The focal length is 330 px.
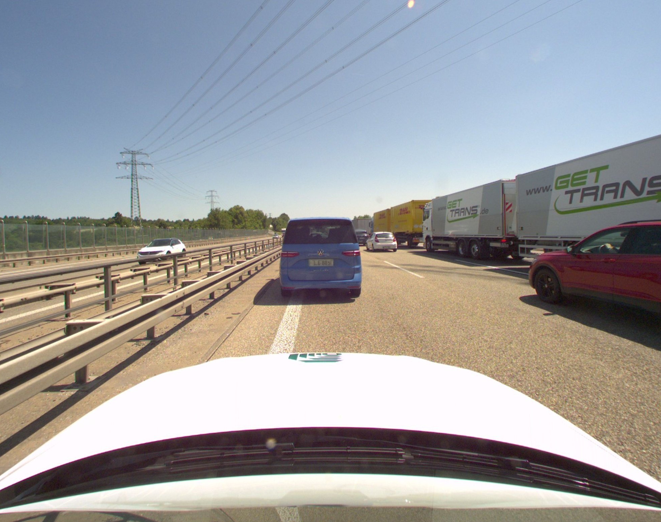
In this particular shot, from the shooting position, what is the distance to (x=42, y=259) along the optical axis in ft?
83.7

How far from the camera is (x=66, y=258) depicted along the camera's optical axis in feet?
91.6

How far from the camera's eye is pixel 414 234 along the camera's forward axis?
28.1m

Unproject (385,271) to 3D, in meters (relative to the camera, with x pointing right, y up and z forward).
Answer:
(2.00, -0.35, 12.39)

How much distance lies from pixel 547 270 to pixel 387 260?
1022 cm

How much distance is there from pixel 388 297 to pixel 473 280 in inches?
147

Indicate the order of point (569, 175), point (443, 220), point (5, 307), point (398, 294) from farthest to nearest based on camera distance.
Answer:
1. point (443, 220)
2. point (569, 175)
3. point (398, 294)
4. point (5, 307)

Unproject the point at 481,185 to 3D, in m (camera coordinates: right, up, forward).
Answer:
(7.14, 3.58, 15.74)

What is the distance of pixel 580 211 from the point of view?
10.4 m

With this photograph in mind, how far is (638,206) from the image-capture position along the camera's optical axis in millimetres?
8522

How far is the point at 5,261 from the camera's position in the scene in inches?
875

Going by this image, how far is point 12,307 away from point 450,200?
1941cm

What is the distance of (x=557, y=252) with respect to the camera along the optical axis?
6821 mm

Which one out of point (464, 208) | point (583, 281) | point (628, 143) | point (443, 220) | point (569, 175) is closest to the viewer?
point (583, 281)

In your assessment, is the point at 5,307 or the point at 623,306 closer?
the point at 5,307

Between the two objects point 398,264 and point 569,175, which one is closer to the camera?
point 569,175

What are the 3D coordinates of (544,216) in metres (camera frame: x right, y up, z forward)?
(7.46, 1.57, 11.84)

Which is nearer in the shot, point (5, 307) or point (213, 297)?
point (5, 307)

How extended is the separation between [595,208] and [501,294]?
15.4 ft

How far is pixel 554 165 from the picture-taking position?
10.9 metres

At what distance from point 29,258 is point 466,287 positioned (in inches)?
1291

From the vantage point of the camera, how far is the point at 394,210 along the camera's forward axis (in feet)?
109

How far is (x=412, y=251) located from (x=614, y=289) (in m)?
18.8
